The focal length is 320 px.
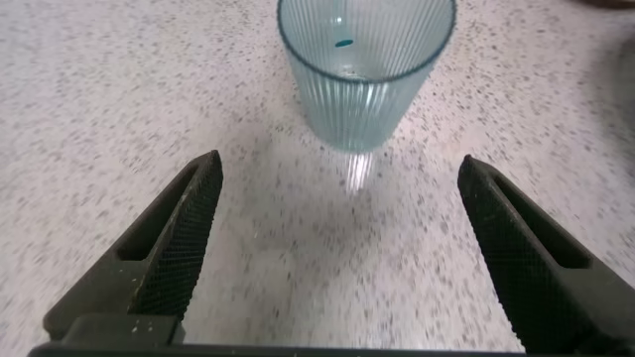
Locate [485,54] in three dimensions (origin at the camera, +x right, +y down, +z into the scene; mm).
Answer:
(143, -101, 261)

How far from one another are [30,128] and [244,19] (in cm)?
20.7

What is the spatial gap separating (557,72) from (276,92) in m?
0.22

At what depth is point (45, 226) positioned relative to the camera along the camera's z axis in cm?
24.5

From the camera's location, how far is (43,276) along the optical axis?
234 millimetres

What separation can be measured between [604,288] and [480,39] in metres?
0.25

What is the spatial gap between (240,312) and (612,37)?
0.36 meters

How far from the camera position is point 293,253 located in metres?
0.23

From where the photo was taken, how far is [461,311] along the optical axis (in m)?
0.21

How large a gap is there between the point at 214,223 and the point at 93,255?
0.09 m

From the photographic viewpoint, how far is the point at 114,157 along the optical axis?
0.847 feet

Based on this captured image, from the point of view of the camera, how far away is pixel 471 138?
24.1cm

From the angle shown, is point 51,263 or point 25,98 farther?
point 25,98

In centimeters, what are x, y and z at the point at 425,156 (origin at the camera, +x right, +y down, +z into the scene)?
(8.5, -1.6, 24.0)

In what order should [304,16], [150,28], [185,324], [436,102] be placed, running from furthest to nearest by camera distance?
[150,28], [436,102], [185,324], [304,16]

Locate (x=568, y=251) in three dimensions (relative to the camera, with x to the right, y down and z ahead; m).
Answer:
(0.064, 0.019, 0.079)

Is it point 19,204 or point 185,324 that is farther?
point 19,204

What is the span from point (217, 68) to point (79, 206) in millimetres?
156

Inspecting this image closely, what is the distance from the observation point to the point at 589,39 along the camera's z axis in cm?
25.8

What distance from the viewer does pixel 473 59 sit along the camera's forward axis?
0.854ft

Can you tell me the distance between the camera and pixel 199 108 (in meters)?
0.27

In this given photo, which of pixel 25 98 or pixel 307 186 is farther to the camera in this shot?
pixel 25 98

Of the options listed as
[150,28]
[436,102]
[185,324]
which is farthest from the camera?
[150,28]
